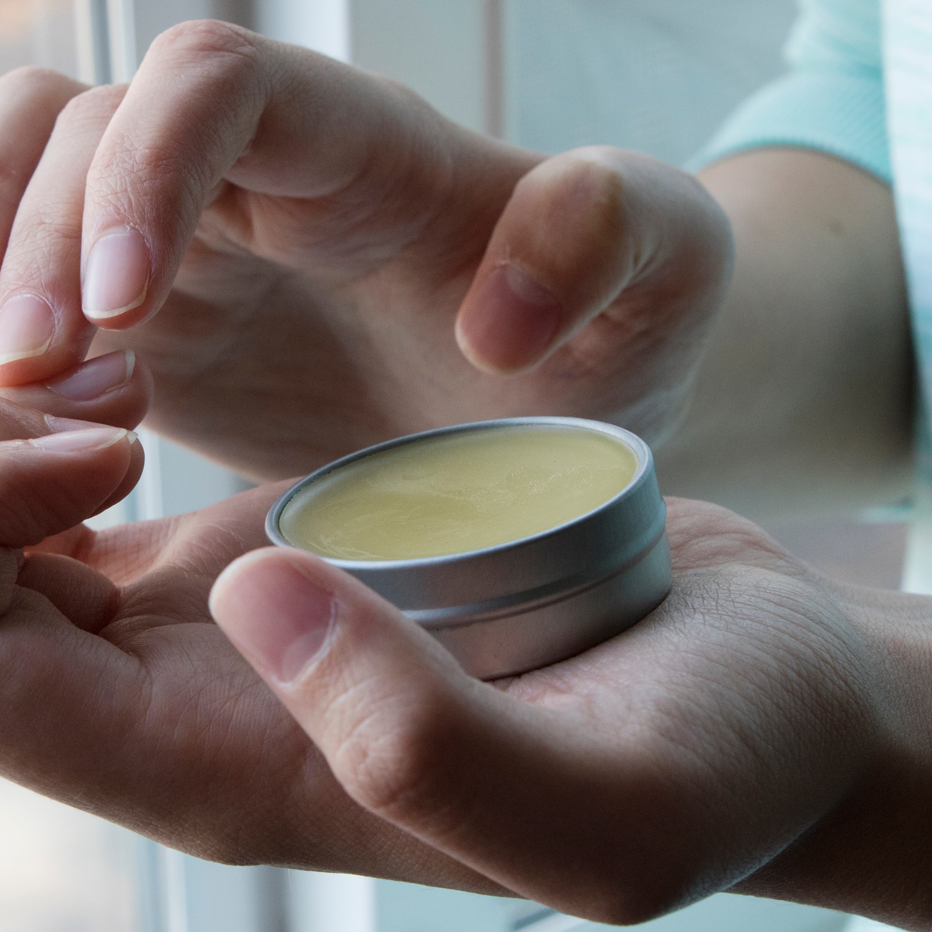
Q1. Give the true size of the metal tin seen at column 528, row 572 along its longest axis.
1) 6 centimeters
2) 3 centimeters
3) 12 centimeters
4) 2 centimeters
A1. 1

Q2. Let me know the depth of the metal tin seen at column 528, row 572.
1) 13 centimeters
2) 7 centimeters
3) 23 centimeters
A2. 3

